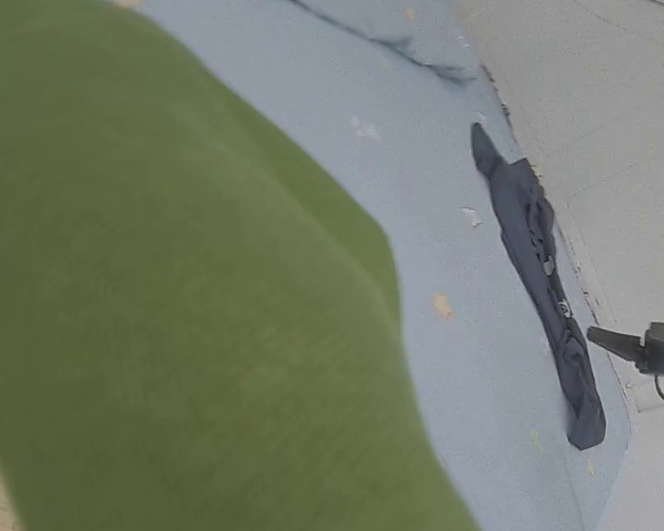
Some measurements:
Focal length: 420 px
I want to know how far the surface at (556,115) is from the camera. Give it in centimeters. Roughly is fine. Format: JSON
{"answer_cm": 108}
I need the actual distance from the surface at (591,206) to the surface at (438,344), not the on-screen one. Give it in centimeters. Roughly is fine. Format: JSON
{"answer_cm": 83}
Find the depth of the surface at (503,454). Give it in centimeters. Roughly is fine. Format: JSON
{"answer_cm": 44}
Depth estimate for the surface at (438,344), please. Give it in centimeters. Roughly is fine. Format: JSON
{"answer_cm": 45}
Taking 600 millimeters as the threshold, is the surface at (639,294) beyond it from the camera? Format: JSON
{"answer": true}
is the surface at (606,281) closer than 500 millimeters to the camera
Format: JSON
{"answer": false}
